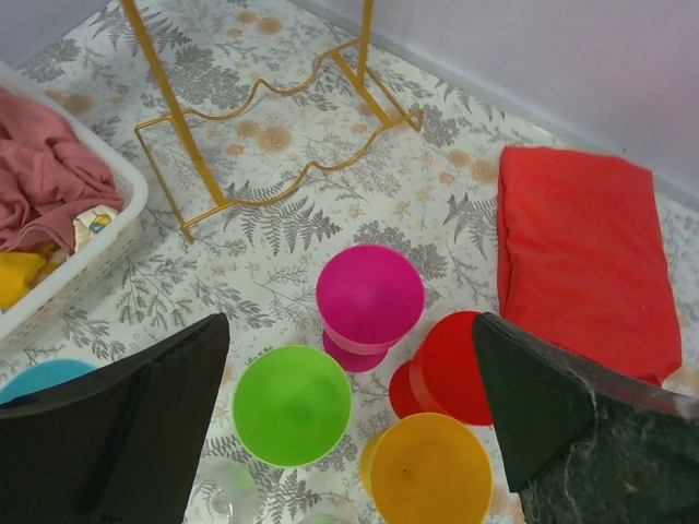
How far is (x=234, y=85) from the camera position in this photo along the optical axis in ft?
2.019

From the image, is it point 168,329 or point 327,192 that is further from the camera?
point 327,192

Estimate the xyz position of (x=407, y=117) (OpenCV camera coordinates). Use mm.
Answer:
(77, -212, 606)

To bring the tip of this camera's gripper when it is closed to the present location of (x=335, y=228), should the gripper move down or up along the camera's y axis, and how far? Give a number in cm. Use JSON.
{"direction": "up", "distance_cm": 6.6}

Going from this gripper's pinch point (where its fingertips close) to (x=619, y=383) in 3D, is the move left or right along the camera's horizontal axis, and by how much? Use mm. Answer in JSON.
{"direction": "right", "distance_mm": 53}

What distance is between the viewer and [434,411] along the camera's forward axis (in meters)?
0.317

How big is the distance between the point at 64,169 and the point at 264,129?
255 millimetres

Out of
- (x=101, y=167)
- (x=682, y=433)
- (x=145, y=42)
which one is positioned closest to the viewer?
(x=682, y=433)

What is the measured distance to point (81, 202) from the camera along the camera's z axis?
0.415 metres

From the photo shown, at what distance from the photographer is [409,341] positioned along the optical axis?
486 millimetres

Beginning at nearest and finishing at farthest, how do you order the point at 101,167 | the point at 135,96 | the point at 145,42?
the point at 145,42
the point at 101,167
the point at 135,96

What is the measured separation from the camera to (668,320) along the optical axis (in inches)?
18.72

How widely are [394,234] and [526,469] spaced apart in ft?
1.452

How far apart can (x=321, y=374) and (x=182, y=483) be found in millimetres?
227

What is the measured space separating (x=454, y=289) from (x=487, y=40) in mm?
360

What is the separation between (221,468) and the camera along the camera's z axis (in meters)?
0.295

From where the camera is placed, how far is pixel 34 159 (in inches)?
16.78

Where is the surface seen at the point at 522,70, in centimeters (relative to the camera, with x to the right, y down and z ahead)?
(24.0, -27.9, 60.1)

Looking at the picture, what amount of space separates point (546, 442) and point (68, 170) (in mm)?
475

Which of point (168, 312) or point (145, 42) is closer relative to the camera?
point (145, 42)

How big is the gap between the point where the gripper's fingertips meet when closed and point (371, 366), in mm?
337

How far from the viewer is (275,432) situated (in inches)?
12.36

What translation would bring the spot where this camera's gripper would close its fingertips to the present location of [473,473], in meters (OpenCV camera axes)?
(0.088, 0.132, 0.161)

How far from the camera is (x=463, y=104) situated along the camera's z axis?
627 mm

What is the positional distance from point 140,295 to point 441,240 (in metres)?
0.365

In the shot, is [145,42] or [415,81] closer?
[145,42]

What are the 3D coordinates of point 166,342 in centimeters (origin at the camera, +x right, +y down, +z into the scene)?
(-5.0, 2.0, 11.3)
